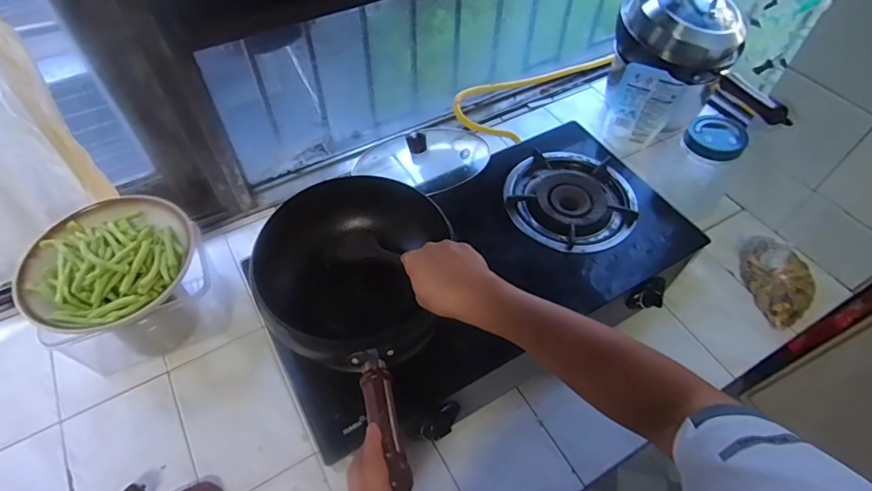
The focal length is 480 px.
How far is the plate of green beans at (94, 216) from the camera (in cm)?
64.8
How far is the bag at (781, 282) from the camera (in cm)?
80.1
